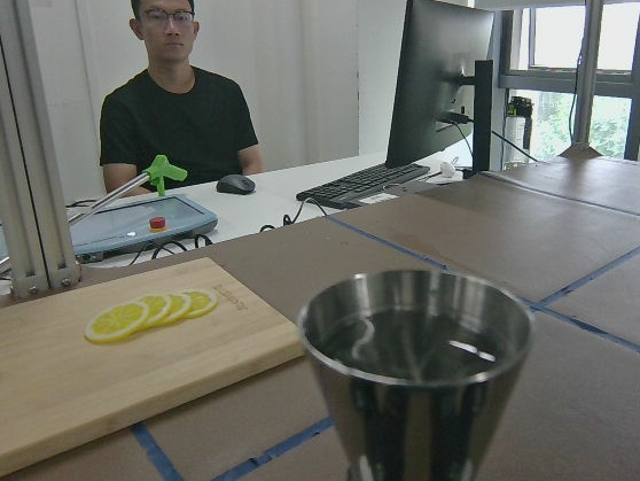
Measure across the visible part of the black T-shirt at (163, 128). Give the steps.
True size ≈ 45.8 cm
Edges: (99, 131), (251, 124)
Size in the image = √((251 − 99)² + (131 − 124)²) = 152 px
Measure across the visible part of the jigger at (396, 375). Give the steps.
True size ≈ 5.3 cm
Edges: (315, 375), (516, 375)
Size in the image = 516 − 315 = 201 px
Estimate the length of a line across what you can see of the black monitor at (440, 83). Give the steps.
True size ≈ 31.9 cm
Edges: (437, 151), (445, 2)
Size in the image = √((445 − 437)² + (151 − 2)²) = 149 px
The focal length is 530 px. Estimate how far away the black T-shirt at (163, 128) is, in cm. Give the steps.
Depth = focal length × true size / size in the image = 530 × 45.8 / 152 = 159.7 cm
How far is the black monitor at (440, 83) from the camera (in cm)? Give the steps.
Depth = focal length × true size / size in the image = 530 × 31.9 / 149 = 113.5 cm
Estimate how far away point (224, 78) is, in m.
1.787
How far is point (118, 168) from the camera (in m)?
1.596
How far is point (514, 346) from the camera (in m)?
0.155
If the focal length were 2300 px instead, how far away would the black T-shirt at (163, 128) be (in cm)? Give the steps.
Depth = focal length × true size / size in the image = 2300 × 45.8 / 152 = 693.0 cm
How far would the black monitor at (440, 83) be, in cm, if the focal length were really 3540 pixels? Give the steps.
Depth = focal length × true size / size in the image = 3540 × 31.9 / 149 = 757.9 cm
